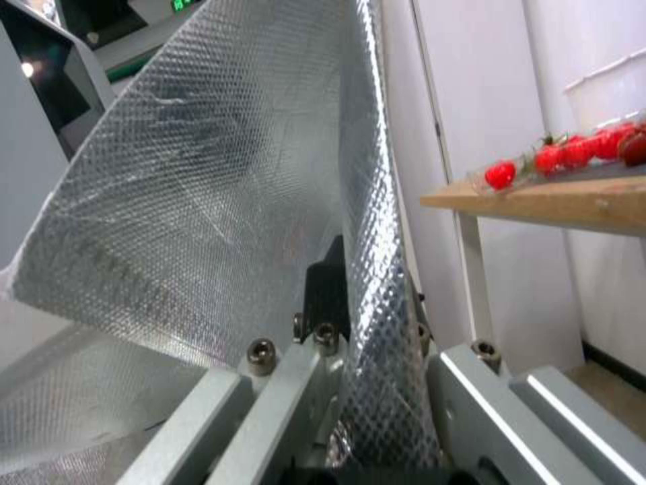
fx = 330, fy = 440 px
How far do you reckon the surface at (194, 200) is from the surface at (593, 214)? Round it. Write numbers in words. Thirteen inches
how far away is the surface at (433, 307) from the surface at (552, 109)
Round it. Write numbers in words. Twenty-nine inches
Tell me the distance from the camera to the surface at (617, 225). Round it. Write numbers in words. Ten inches
What's the extra depth of the surface at (552, 109) beyond the surface at (570, 175)? Round it. Write numbers in words. Thirty-four inches
Tell me the distance from the camera to the surface at (569, 203). Round it. Write numbers in words. Twelve inches
